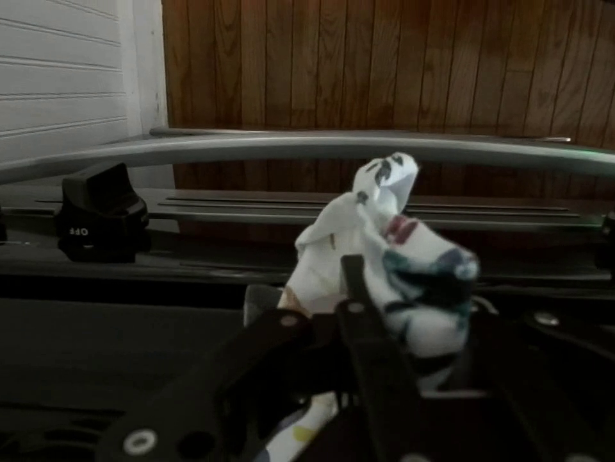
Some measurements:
Say the depth of the point at (144, 58). Answer: 974 mm
What's the camera depth reading for the point at (62, 354)? Answer: 179 mm
Assess if the point at (553, 64) is at a larger distance from the camera than the point at (117, 20). Answer: Yes
